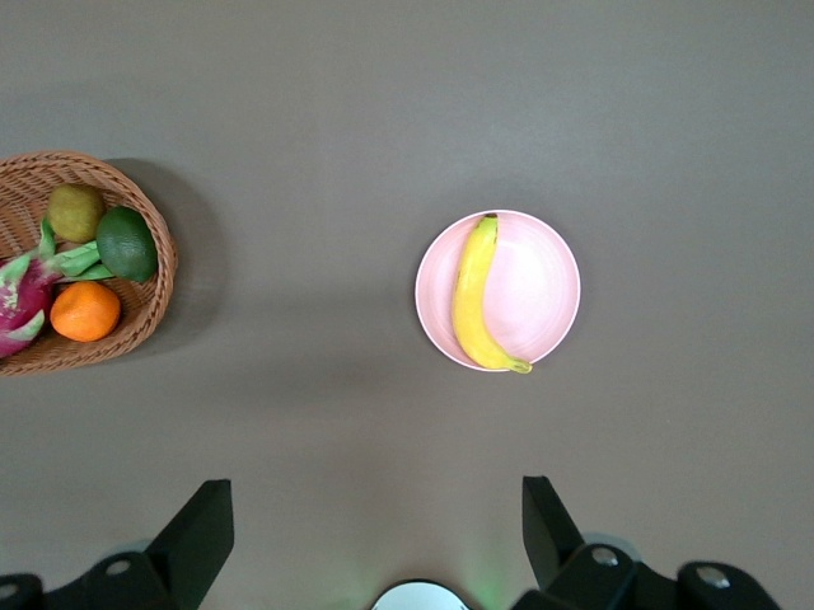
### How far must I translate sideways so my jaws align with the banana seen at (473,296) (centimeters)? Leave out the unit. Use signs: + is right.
+9.0

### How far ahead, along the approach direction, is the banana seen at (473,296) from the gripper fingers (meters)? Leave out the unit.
0.422

